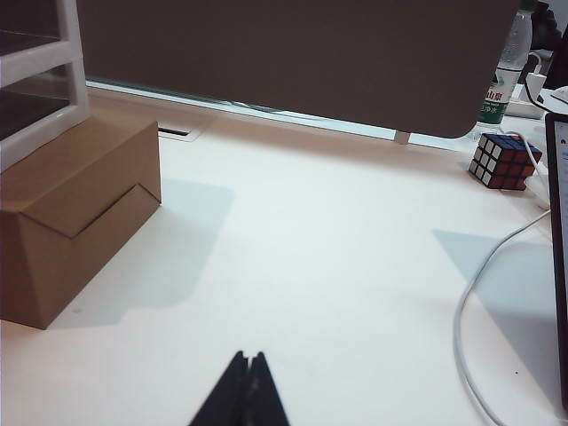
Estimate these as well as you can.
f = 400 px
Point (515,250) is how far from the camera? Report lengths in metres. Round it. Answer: 0.44 m.
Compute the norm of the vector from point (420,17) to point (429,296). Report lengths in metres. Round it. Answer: 0.39 m.
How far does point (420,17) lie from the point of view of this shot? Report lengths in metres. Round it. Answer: 0.55 m.
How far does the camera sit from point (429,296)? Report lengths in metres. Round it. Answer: 0.35 m.
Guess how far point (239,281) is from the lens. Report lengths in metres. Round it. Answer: 0.33 m.
